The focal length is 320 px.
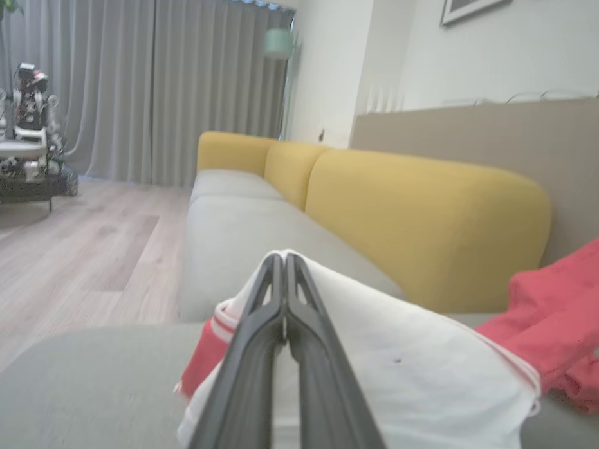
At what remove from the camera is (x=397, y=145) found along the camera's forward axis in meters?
1.520

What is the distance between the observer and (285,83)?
11.716ft

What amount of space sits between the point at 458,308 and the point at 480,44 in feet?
4.071

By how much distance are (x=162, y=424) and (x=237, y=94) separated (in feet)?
12.043

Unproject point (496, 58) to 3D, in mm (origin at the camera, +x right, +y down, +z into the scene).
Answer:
(831, -703, 1323)

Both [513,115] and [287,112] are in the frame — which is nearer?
[513,115]

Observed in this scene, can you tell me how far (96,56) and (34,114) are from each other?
4.178 feet

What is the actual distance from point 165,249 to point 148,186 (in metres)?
1.898

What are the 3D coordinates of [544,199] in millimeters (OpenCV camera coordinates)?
(612, -64, 803)

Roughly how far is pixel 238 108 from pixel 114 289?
9.246 ft

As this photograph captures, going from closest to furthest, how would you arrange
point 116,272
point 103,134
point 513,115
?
point 513,115 < point 116,272 < point 103,134

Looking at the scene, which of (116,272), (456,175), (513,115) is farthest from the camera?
(116,272)

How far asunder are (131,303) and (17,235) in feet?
3.397

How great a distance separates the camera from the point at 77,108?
3.151 meters

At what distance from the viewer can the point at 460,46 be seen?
1512 millimetres

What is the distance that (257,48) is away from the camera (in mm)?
3417

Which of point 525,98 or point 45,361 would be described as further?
point 525,98

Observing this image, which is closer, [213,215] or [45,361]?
[45,361]

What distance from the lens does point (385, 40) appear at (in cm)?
190.7

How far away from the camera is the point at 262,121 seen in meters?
3.668

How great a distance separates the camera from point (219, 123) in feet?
11.656

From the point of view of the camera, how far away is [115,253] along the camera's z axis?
5.236ft

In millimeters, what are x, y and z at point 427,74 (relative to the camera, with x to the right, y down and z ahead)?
(707, -832, 1738)
